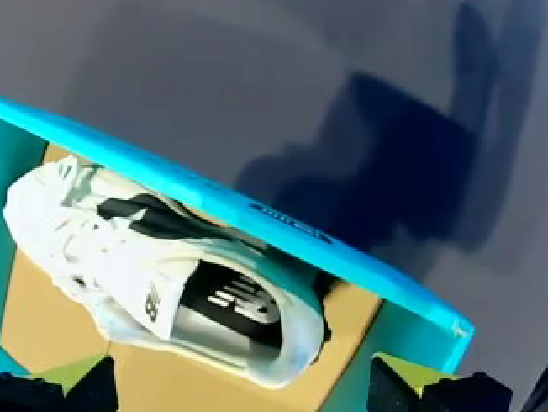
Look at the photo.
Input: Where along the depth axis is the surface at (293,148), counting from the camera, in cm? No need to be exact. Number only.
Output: 30
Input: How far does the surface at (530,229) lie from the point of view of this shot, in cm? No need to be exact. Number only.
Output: 29
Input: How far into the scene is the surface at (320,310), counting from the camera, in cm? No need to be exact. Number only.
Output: 22
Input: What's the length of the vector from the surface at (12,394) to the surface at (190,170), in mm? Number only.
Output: 257
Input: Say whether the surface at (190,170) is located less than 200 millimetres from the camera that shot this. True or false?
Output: false
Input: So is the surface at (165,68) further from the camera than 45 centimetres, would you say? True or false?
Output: false
